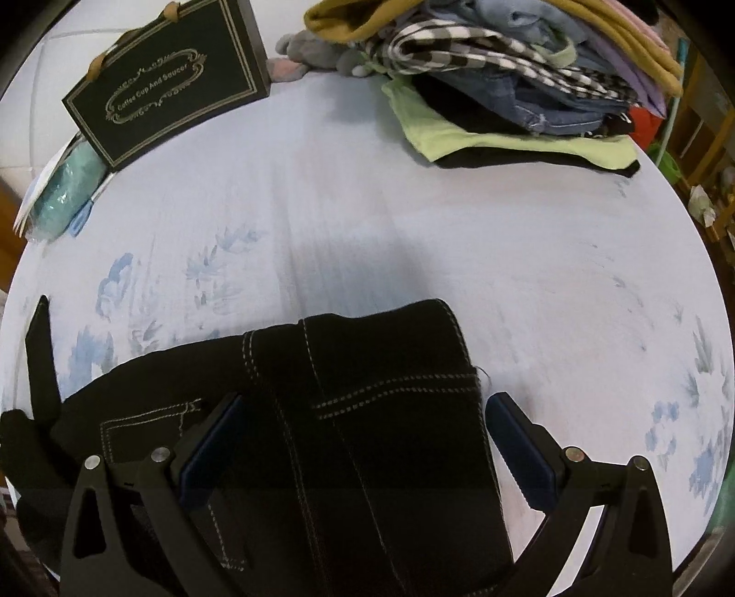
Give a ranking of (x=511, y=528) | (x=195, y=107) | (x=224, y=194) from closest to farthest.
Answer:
1. (x=511, y=528)
2. (x=224, y=194)
3. (x=195, y=107)

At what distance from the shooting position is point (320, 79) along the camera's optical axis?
0.267 m

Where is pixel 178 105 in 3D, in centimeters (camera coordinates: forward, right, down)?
(22.6, -23.9, -26.3)

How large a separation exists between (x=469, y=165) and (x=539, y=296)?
0.113m

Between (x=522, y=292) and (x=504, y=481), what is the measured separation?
0.107 metres

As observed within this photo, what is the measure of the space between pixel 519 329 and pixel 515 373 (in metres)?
0.025

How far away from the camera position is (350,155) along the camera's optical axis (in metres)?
0.201

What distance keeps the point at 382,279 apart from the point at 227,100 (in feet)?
1.052

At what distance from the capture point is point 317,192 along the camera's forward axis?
0.621 feet

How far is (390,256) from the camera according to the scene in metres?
0.165

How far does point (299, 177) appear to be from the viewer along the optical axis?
19.7 cm

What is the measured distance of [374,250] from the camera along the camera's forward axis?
0.548 feet

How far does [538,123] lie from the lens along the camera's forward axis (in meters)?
0.136

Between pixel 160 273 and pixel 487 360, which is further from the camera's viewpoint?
pixel 160 273

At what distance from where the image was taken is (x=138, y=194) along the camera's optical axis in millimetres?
231

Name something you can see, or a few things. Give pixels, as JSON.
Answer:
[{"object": "black gift box", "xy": [170, 87]}, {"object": "black jeans", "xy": [368, 413]}]

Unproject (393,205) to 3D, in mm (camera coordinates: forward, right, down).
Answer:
(178, 19, -71)

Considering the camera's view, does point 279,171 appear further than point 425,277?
Yes
